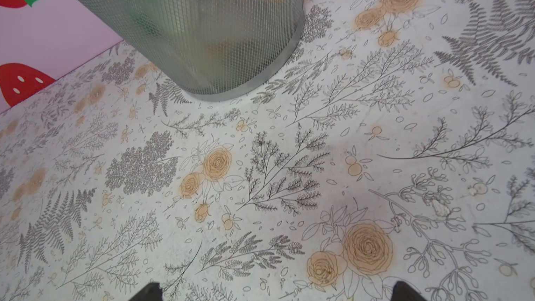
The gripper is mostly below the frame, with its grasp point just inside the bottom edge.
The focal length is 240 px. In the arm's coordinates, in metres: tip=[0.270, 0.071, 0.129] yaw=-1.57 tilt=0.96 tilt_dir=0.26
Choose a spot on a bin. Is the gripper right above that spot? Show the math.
Bin: pixel (199, 23)
Going straight down, the gripper lands at: (327, 292)
Offset right in the picture ≈ -0.079 m
Offset up in the picture ≈ 0.203 m
Picture right, in the arm's axes = (cos(yaw), sin(yaw)) = (cos(-1.57), sin(-1.57)) = (0.001, -1.000)
Picture up, in the arm's axes = (-sin(yaw), cos(yaw)) = (1.000, 0.001)
Move = offset right × picture right + offset up × picture up = -0.079 × (0.001, -1.000) + 0.203 × (1.000, 0.001) = (0.203, 0.079) m
Goal = tip + move = (0.270, 0.071) + (0.203, 0.079) = (0.473, 0.150) m
Distance to move = √(0.203² + 0.079²) = 0.218 m
Lined up (within 0.02 m)? 0.218 ≥ 0.02, so no
